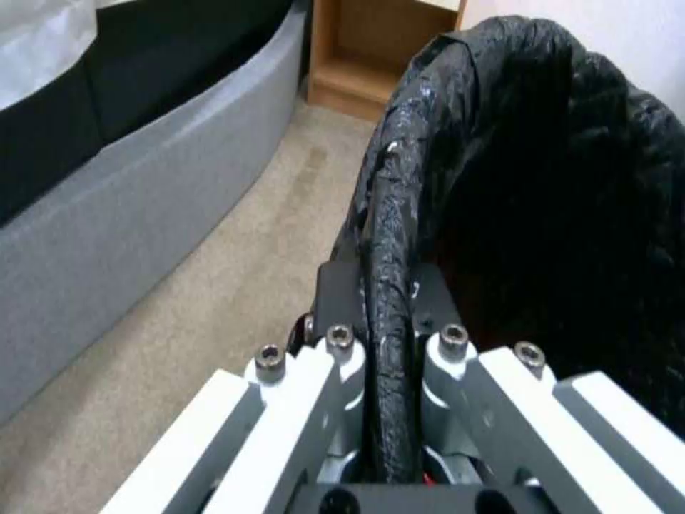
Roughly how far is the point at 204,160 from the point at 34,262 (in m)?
0.273

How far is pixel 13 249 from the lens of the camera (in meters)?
0.367

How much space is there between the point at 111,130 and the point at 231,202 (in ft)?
0.882

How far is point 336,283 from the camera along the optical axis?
4.20 inches

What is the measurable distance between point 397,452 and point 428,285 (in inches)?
1.51

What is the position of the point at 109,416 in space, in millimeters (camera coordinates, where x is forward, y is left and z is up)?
(446, 302, -155)

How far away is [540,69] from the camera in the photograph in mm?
152

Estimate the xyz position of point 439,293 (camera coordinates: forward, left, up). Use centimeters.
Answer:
(10.2, -2.8, -0.8)

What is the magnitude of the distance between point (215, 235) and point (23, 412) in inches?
13.24

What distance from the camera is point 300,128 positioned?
988 mm

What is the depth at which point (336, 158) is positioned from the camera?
91.7 centimetres

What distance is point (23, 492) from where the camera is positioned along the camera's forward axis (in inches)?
15.15

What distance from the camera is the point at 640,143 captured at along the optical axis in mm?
172

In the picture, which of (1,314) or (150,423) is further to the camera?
(150,423)

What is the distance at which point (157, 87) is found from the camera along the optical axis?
0.511 meters

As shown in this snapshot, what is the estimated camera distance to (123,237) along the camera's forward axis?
1.614 ft

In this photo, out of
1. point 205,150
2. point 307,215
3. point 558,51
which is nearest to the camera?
point 558,51

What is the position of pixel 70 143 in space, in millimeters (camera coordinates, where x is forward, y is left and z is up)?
(406, 320, 101)

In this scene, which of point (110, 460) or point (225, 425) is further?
point (110, 460)

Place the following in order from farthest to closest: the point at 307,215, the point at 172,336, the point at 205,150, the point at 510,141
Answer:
the point at 307,215 → the point at 205,150 → the point at 172,336 → the point at 510,141

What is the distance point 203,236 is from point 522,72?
611 mm

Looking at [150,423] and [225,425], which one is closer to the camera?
[225,425]

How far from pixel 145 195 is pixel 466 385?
541 millimetres
